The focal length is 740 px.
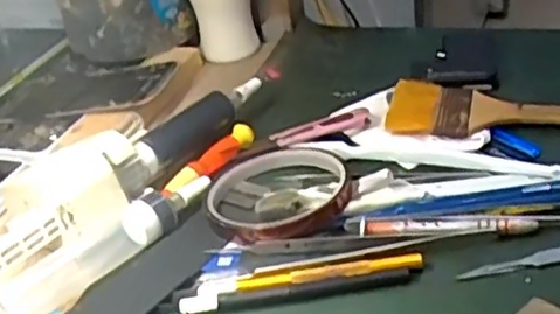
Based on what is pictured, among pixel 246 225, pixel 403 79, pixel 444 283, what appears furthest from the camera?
pixel 403 79

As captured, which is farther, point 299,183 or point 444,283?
point 299,183

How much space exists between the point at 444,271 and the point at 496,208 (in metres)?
0.052

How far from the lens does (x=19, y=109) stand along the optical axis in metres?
0.597

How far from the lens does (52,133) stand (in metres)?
0.540

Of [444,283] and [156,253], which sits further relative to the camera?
[156,253]

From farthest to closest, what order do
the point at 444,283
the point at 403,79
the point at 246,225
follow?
the point at 403,79
the point at 246,225
the point at 444,283

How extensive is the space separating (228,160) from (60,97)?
0.652 ft

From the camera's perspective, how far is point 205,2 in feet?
1.973

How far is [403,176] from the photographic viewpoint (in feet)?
1.432

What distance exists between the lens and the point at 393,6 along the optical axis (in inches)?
50.73

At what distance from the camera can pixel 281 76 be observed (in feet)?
1.892

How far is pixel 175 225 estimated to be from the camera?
0.428 m

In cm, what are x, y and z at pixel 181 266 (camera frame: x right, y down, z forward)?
(-5.3, 5.9, 40.4)

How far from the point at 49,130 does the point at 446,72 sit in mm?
288

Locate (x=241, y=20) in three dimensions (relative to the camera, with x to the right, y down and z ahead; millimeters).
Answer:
(-32, -113, 612)

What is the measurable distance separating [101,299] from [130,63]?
0.271 metres

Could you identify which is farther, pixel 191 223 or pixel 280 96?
pixel 280 96

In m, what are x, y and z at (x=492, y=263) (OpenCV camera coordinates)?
(0.108, 0.054, 0.374)

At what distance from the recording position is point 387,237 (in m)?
0.392

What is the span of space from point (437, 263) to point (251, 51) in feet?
1.013

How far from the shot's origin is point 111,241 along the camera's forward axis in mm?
431

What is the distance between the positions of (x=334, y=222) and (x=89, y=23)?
293mm
